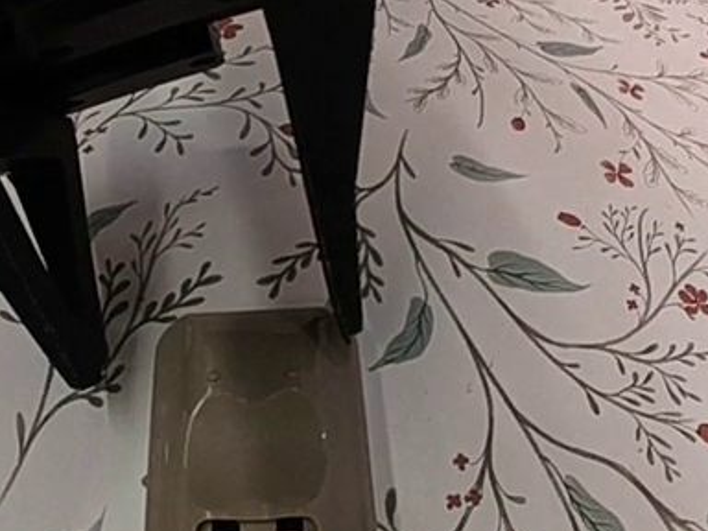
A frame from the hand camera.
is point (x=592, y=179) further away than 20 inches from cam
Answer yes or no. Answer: no
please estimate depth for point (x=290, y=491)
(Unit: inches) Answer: Point (x=290, y=491) is at a depth of 5 inches.
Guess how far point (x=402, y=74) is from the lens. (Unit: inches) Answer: Along the camera's viewing axis, point (x=402, y=74) is 10 inches out.
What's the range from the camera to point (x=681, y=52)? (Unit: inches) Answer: Along the camera's viewing axis, point (x=681, y=52) is 11 inches out.
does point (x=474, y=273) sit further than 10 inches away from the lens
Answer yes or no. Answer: no
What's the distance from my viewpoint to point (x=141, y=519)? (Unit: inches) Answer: In camera coordinates, point (x=141, y=519) has a depth of 5 inches.
